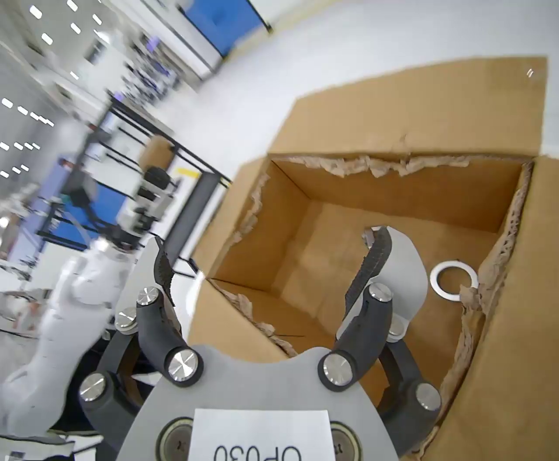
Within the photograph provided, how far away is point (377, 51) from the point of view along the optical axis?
139.3cm

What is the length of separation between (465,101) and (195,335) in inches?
17.24

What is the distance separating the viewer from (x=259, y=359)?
8.88 inches

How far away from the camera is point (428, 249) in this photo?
29.0 centimetres

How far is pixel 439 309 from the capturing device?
10.05 inches

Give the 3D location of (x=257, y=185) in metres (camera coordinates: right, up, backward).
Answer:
(-0.019, 0.065, -0.349)

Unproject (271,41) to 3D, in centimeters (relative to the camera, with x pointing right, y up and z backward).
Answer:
(5.9, 256.9, -279.6)

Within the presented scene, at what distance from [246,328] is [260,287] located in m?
0.168

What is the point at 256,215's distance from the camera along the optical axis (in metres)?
0.353

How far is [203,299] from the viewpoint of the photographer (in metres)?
0.324

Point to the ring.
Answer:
(435, 280)

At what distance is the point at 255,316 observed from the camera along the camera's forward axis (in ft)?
0.896

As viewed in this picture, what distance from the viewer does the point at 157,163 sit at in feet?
3.943

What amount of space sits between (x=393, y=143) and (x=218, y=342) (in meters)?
0.319

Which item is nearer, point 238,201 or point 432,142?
point 432,142

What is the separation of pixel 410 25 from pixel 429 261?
1.894m

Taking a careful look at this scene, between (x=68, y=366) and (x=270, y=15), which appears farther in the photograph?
(x=270, y=15)

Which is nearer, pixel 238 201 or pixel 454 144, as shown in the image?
pixel 454 144
